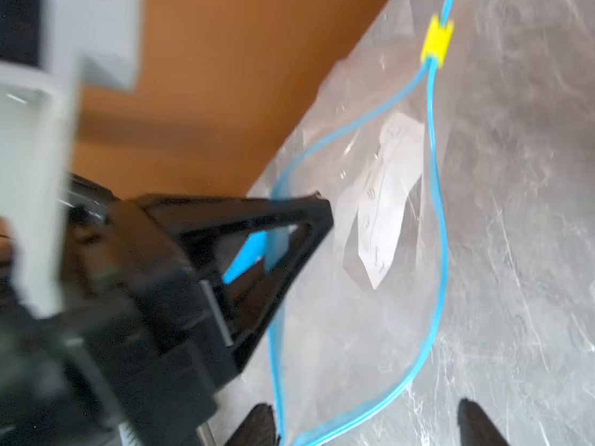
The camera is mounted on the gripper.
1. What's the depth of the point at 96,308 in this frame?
9.3cm
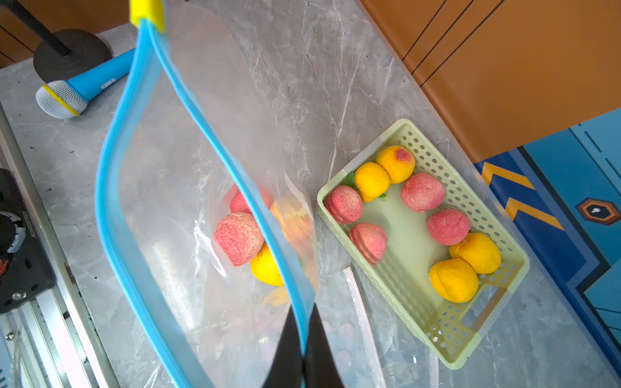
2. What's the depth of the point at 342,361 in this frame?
35.2cm
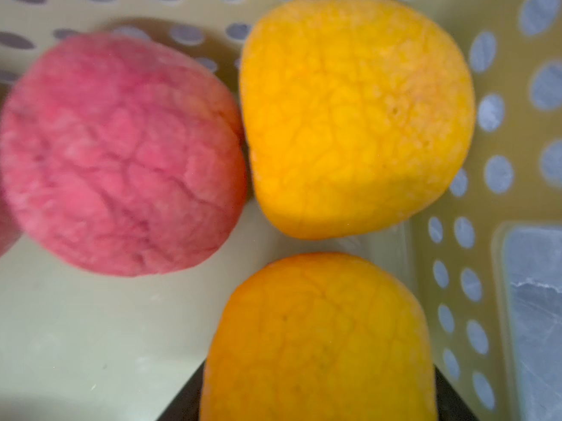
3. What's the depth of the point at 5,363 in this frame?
11.6cm
